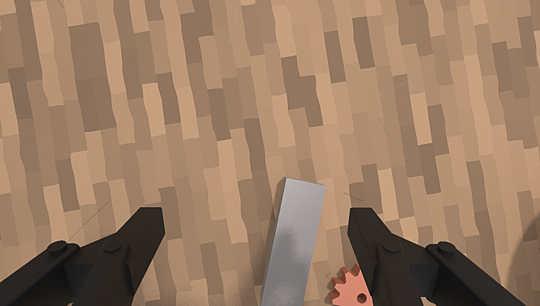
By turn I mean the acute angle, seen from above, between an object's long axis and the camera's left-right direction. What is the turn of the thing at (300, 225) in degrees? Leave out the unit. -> 78
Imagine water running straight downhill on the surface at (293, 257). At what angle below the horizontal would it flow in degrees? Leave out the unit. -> 0
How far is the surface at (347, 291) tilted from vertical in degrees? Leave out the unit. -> 90
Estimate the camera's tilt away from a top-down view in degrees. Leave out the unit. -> 2
